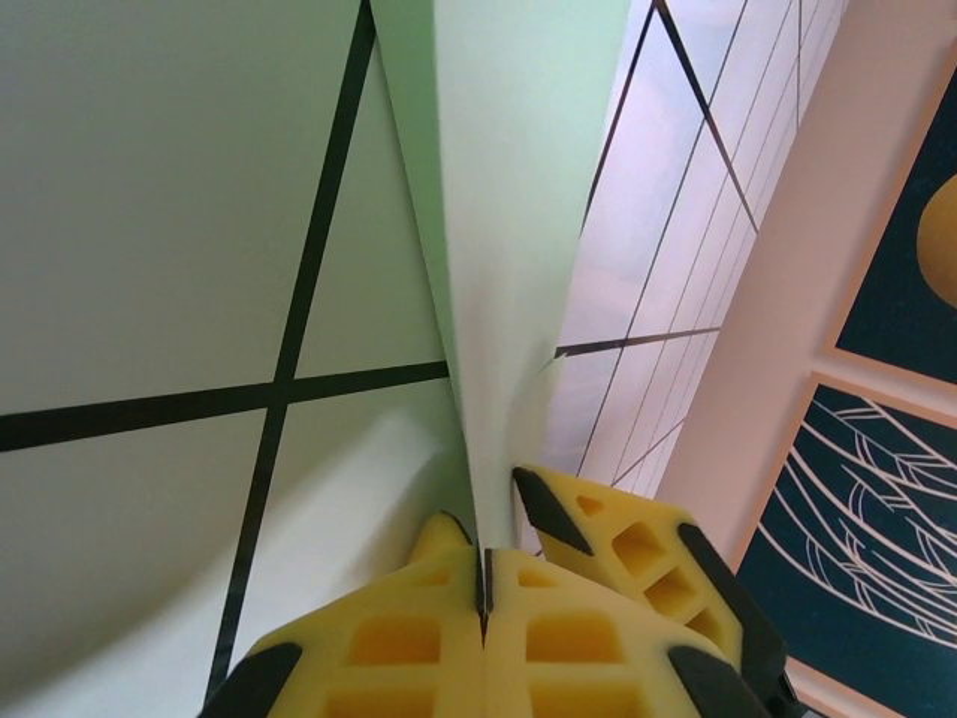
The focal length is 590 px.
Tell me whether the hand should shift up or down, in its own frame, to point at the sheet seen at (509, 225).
up
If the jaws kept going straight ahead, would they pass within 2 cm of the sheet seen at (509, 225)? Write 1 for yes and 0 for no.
0
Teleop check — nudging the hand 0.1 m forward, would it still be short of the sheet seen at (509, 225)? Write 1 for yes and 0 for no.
0
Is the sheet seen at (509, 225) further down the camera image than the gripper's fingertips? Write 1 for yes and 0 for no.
0
